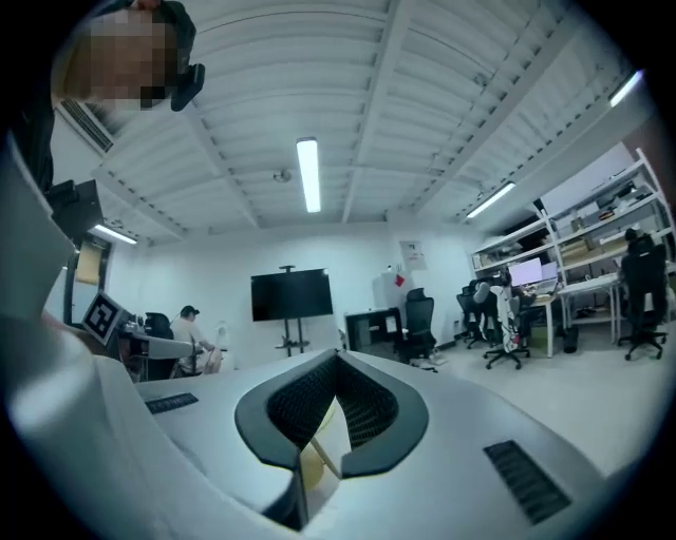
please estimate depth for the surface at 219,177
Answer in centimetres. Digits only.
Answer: 206
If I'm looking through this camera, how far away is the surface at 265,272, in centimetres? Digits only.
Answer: 364
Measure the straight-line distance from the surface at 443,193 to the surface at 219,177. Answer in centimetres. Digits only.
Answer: 503
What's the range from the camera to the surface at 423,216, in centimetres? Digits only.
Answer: 435
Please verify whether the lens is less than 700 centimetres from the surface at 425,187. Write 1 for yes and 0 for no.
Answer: 1
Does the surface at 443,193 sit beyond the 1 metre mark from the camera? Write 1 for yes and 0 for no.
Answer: 1
